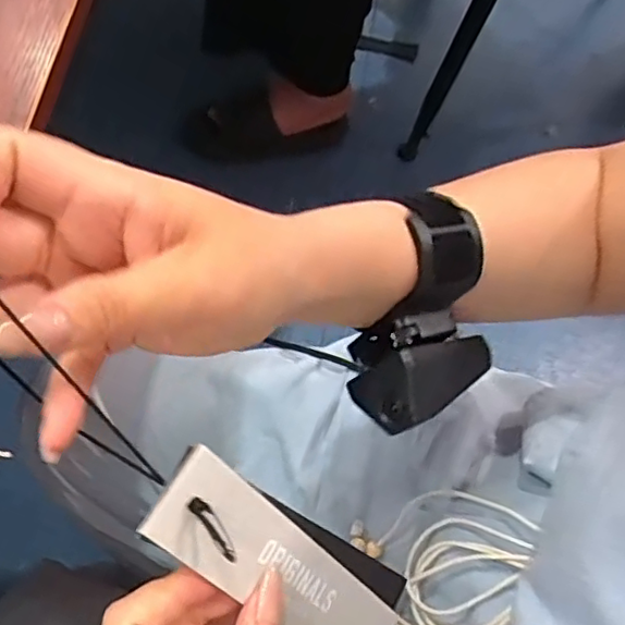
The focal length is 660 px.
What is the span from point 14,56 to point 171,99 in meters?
0.860

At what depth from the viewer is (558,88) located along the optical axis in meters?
1.425

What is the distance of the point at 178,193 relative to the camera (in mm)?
200

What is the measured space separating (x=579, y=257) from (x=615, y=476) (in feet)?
0.378

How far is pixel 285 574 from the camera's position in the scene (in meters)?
0.217

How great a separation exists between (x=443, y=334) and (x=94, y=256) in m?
0.157

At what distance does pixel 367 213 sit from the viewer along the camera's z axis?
0.272m

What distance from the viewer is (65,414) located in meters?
0.182

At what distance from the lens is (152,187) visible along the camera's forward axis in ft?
0.642

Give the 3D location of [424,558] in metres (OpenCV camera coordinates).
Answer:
(0.055, 0.129, 0.343)

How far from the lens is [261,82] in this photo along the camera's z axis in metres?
1.139

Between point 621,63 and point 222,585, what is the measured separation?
58.09 inches

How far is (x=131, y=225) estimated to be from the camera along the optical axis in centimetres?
19.0

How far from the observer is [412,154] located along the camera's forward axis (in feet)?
4.095

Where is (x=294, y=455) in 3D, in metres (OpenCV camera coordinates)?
(-0.014, 0.094, 0.421)

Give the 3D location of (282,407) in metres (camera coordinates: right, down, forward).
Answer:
(-0.023, 0.065, 0.435)
